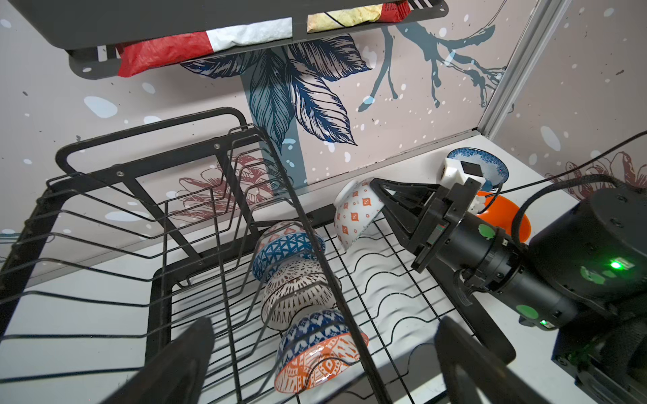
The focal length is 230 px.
Prompt: In gripper-forward terms, how far away is the grey-green patterned bowl at (x=356, y=213) from the tips?
Response: 182mm from the fingertips.

Prompt: Does the extended centerline of the gripper come within 30mm of the grey-green patterned bowl at (x=356, y=213)? (yes/no)
Response: no

